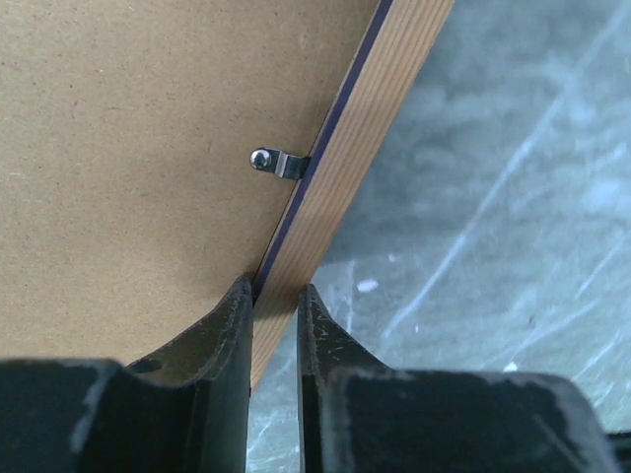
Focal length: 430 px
### I want to know how far pixel x=202, y=234 is from pixel x=12, y=291.
A: 6.9cm
B: 3.3cm
A

### Quick check: how far is pixel x=203, y=87 from pixel x=215, y=345?
A: 7.0cm
B: 11.1cm
A

### For this image, determine the depth of pixel x=202, y=234.
A: 14.2cm
B: 24.4cm
A

### Okay, pixel x=12, y=291 versus pixel x=539, y=256: which one's closer to the camera?
A: pixel x=539, y=256
B: pixel x=12, y=291
B

